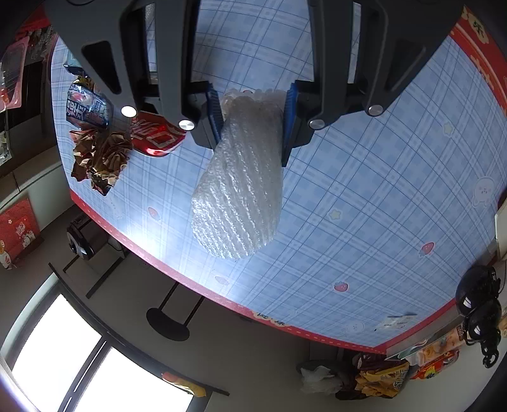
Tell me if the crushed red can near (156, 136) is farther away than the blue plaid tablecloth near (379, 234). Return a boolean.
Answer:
false
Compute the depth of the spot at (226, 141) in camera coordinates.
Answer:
3.5 inches
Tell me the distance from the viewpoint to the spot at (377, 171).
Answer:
7.4 inches
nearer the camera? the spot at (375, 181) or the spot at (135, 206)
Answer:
the spot at (375, 181)
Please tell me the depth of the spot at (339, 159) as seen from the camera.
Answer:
7.7 inches
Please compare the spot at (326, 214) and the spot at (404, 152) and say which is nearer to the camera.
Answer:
the spot at (404, 152)
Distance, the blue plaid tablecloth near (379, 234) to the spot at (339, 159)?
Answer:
4.8 inches
